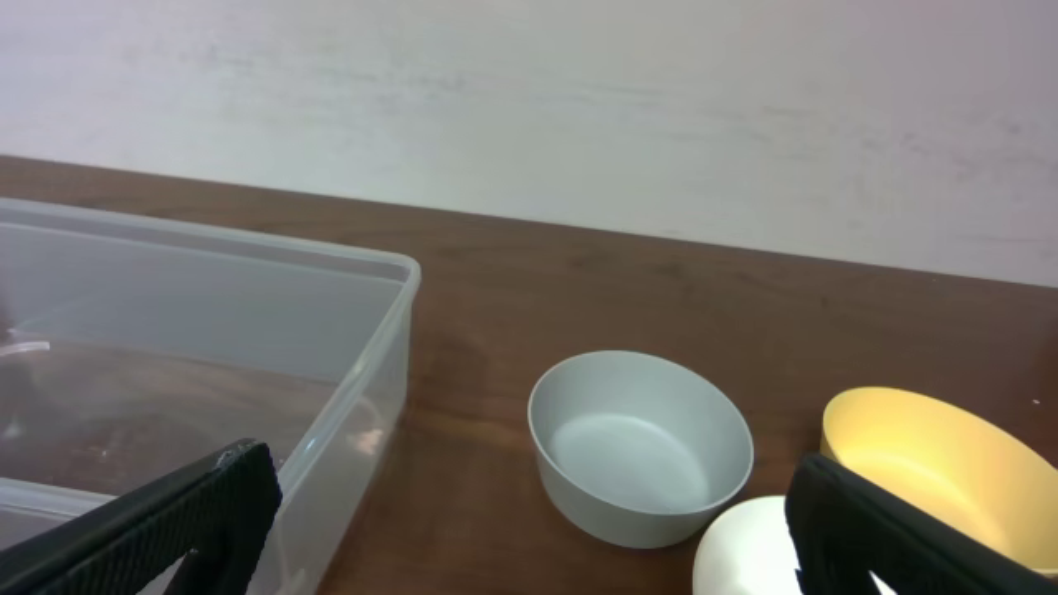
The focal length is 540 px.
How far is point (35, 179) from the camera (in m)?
0.616
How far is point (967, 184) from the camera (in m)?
0.528
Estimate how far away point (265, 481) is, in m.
0.094
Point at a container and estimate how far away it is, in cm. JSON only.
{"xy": [640, 430], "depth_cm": 34.4}
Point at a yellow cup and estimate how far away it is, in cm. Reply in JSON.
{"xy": [905, 438], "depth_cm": 32.9}
